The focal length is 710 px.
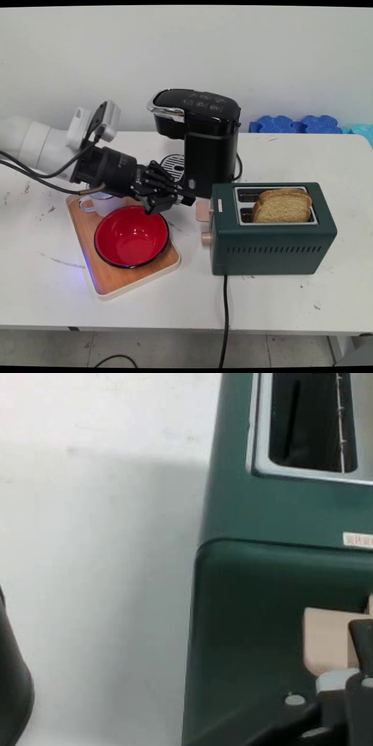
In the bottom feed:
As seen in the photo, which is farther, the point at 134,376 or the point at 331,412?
the point at 134,376

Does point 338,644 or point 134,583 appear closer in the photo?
point 338,644

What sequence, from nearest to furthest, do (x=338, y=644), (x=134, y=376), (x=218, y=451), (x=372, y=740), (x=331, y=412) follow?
1. (x=372, y=740)
2. (x=338, y=644)
3. (x=218, y=451)
4. (x=331, y=412)
5. (x=134, y=376)

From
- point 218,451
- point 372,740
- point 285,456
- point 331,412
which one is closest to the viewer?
point 372,740

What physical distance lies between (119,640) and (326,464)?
154 millimetres

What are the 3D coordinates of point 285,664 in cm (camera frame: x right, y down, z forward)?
(3.9, 4.1, 27.5)

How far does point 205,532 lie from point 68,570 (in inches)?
8.49

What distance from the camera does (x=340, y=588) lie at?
0.241 metres

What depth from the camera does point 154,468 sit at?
521 millimetres

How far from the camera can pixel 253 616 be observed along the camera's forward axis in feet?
0.842

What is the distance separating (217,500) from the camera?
0.843ft

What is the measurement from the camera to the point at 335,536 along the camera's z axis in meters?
0.243

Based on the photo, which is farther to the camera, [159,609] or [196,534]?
[196,534]

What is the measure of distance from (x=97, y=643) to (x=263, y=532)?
0.191 meters

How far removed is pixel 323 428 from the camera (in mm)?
395

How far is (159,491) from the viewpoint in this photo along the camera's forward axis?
1.653ft

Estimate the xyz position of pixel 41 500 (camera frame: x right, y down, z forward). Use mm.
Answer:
(-96, -40, 493)

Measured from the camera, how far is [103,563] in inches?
17.85

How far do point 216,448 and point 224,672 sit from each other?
9.0cm

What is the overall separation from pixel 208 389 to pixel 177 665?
0.281 m

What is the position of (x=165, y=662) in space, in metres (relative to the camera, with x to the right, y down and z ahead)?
(-0.012, 0.058, 0.402)

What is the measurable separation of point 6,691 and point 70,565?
0.126 metres

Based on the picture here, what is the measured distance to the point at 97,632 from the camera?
0.415m
